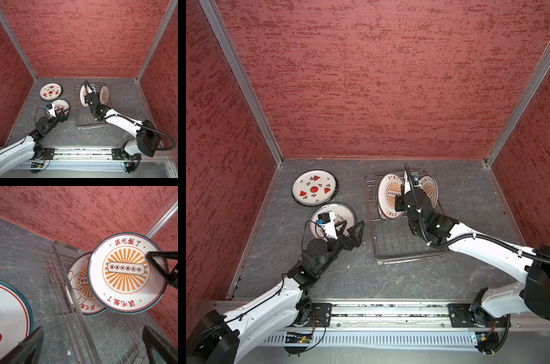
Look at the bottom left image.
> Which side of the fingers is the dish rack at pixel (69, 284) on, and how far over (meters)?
0.049 meters to the left
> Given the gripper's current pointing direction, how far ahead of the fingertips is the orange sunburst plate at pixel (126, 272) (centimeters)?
about 16.3 centimeters
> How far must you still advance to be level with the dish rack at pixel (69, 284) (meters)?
about 0.123 meters
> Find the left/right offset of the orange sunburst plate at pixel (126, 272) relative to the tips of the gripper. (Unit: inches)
3.3 inches to the right
